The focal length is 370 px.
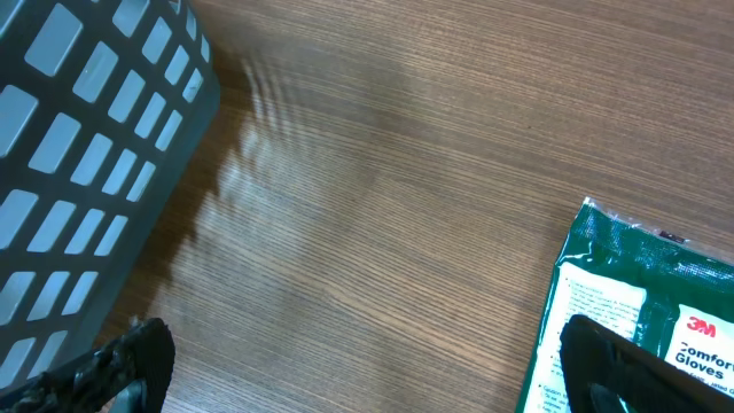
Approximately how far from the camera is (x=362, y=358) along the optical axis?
0.25 metres

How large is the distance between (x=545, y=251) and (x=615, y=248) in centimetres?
4.3

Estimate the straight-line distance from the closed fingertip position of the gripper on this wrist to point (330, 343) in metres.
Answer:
0.17

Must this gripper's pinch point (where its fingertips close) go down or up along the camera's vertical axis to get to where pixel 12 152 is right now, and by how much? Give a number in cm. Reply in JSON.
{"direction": "up", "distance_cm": 5.6}

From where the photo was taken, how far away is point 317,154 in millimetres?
284

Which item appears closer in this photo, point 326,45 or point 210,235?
point 210,235

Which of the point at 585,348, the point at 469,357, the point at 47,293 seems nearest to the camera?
the point at 585,348

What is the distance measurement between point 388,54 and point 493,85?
8.7 cm

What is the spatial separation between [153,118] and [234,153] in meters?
0.07

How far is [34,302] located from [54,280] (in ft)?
0.04

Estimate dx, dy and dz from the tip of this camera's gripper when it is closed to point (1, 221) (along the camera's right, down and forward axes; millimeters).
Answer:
(-153, -28, 59)

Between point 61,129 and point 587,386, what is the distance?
0.709ft

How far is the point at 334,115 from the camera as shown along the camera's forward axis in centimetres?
29.1

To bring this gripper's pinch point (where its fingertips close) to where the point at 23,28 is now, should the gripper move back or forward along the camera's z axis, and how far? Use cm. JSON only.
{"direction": "forward", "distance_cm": 4.1}

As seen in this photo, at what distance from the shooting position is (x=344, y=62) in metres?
0.30

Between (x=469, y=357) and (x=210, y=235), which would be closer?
(x=469, y=357)

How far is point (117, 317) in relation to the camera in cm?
26.6

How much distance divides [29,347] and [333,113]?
0.23m

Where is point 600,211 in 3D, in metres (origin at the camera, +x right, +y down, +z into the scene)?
(0.158, 0.003, 0.252)

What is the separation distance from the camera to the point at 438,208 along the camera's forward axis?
267mm

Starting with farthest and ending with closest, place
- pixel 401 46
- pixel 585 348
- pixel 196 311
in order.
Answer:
pixel 401 46 > pixel 196 311 > pixel 585 348

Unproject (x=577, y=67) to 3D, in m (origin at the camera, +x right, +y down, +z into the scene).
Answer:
(0.161, -0.108, 0.285)

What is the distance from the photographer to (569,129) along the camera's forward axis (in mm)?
274

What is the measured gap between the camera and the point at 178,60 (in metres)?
0.22

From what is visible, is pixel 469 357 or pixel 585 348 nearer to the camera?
pixel 585 348

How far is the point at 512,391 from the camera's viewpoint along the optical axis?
0.23m

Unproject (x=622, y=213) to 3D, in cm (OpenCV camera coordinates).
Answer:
(17.6, 0.4, 25.6)
